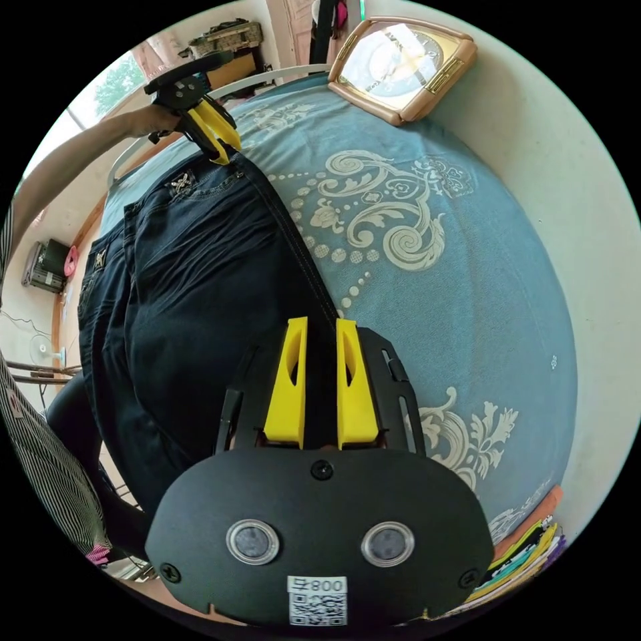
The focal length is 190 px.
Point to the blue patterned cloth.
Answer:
(467,300)

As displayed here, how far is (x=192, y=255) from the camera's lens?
0.750ft

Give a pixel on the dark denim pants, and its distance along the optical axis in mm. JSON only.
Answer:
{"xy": [200, 280], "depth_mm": 221}

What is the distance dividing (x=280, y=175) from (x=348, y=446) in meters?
0.367

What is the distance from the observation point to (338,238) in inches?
9.02

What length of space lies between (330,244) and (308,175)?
0.490 ft

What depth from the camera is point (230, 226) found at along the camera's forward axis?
0.228m

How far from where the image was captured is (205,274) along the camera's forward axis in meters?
0.221

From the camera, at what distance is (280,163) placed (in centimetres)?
25.9

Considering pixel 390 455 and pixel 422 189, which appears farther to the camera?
pixel 422 189

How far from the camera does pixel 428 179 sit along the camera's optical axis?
0.227 metres

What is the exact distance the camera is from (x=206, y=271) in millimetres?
222

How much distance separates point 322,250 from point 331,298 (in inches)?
2.62

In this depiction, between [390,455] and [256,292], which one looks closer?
[390,455]

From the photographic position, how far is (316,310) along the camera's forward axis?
20.6 cm

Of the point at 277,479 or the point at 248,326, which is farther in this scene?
the point at 248,326

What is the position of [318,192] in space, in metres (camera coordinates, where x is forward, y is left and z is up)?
(0.242, -0.001, 0.205)

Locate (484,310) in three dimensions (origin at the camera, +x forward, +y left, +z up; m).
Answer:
(0.190, -0.223, 0.023)

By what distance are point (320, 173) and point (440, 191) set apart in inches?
8.00
